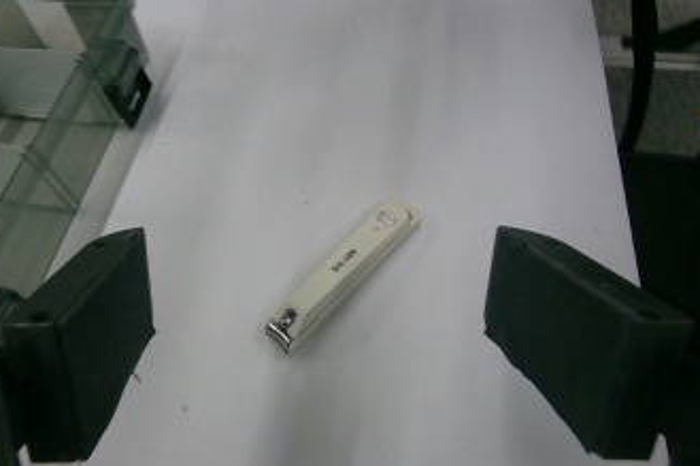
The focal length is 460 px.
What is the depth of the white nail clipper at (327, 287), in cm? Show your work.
Actual size ≈ 6.9 cm
Edges: (276, 339), (408, 207)
Size in the image = sqrt((408 - 276)^2 + (339 - 207)^2) = 187 px
Depth = focal length * actual size / size in the image = 460 * 6.9 / 187 = 17.0 cm
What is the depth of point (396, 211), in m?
0.17
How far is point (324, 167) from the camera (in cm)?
19.6
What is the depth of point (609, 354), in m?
0.07
